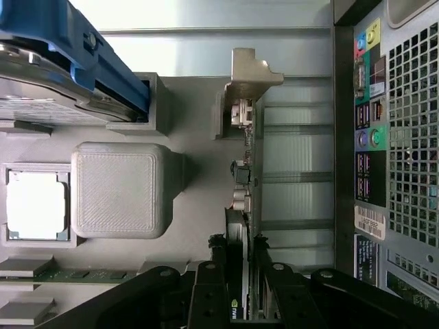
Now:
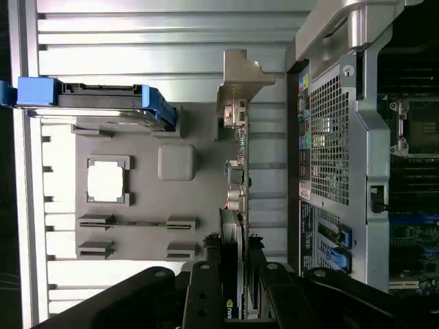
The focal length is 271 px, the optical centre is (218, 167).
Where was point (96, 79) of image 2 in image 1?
hidden
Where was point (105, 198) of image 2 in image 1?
[37, 234]
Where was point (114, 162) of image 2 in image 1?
[50, 175]
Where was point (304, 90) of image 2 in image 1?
[370, 50]
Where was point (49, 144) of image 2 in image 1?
out of view
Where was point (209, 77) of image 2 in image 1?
[207, 37]
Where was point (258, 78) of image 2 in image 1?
moved
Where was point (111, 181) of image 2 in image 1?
[46, 207]
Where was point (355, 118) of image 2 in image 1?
out of view
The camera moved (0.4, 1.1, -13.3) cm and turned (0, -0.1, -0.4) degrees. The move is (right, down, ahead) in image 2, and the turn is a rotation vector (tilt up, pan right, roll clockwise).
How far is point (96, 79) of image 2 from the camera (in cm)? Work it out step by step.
Same point in image 1: hidden, so can't triangulate
Depth ≈ 35.6 cm
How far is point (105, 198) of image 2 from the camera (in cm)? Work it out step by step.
Same point in image 1: (37, 234)
Lens distortion: small
Corrected for the turn = (37, 234) rotated by (0, 0.1, 0.4) degrees = (37, 233)
Disparity in x = 37 − 105 = -68 px
Pixels from centre = 37 − 218 = -181 px
Depth = (focal length × move right − pixels from centre × move ahead) / disparity = (271 × 0.4 − (-181) × (-13.3)) / (-68) = (108.4 − 2407.3) / (-68) = -2298.9 / (-68) = 33.8 cm
